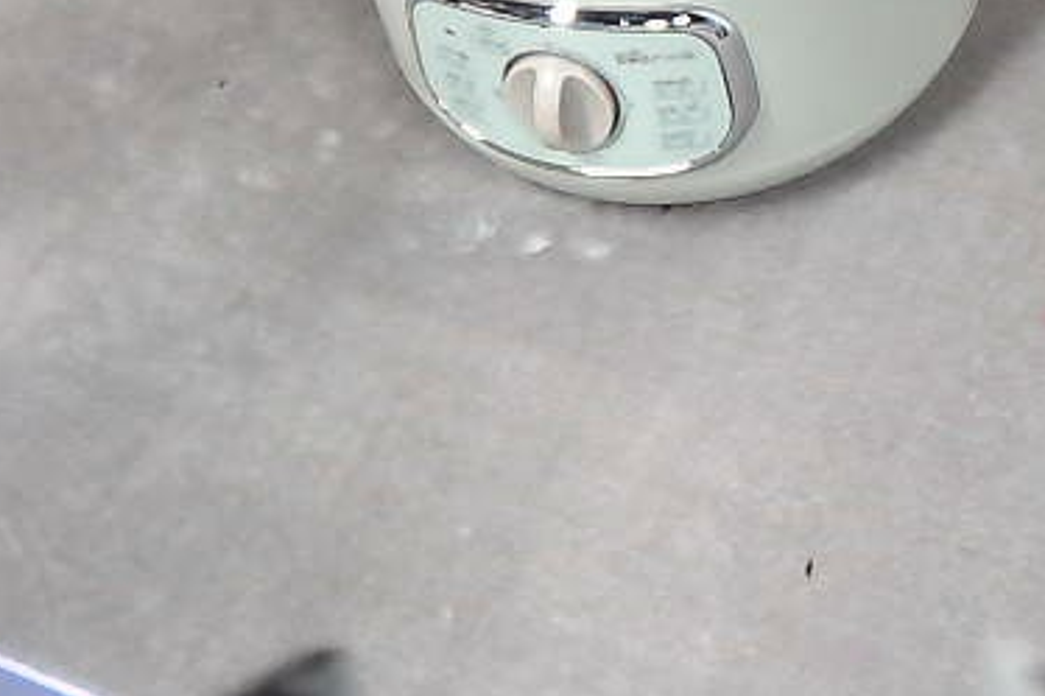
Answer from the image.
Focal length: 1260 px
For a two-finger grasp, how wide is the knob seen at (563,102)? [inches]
Best guess: 1.6in.
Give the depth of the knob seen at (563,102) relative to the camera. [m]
The camera is 0.419m from the knob seen at (563,102).
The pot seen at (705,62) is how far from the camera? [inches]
Depth: 16.1in.
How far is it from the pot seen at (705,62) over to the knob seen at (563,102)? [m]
Around 0.050m.
